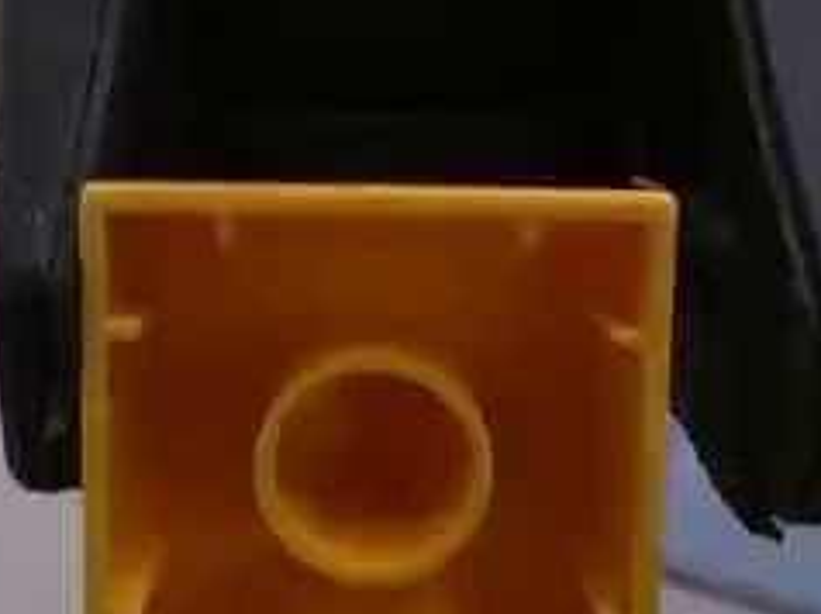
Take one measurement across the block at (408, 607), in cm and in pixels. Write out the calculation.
Actual size ≈ 3.1 cm
Edges: (87, 607), (657, 607)
Size in pixels = 657 - 87 = 570 px
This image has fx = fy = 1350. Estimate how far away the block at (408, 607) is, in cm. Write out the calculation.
Distance = focal length * actual size / size in pixels = 1350 * 3.1 / 570 = 7.3 cm
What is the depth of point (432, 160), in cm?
14.6
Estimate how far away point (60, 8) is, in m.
0.088
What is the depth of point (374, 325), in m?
0.073
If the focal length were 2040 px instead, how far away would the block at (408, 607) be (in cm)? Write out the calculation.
Distance = focal length * actual size / size in pixels = 2040 * 3.1 / 570 = 11.1 cm
